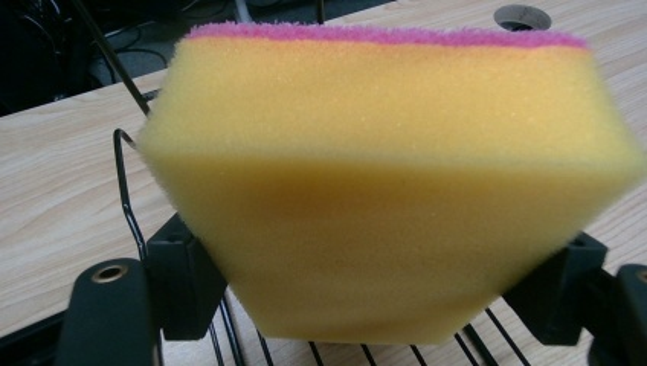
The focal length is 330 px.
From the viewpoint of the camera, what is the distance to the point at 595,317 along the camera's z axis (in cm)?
6.5

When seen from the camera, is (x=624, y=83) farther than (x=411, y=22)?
No

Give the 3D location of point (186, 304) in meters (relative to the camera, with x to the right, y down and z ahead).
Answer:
(-0.029, 0.026, 0.070)

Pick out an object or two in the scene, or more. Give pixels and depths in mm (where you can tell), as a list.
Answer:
- sponge (389, 189)
- rack (133, 223): 145 mm

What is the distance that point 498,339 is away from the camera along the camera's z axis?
158mm

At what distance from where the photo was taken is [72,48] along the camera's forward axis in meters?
1.20

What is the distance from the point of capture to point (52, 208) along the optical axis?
0.21m

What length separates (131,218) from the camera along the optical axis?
0.476 feet

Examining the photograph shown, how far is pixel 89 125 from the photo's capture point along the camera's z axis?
0.26 meters

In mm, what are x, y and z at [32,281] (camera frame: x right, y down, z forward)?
(-165, 56, 187)

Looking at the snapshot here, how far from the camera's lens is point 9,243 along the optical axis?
20.1cm

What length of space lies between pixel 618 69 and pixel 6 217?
1.487ft

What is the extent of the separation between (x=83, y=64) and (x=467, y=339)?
1551 millimetres

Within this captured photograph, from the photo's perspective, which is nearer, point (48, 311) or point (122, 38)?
point (48, 311)

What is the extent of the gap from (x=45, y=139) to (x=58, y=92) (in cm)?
109.0

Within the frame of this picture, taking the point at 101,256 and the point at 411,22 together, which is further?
the point at 411,22

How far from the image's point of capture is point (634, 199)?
19.6 cm

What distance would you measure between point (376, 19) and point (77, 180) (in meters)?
0.28
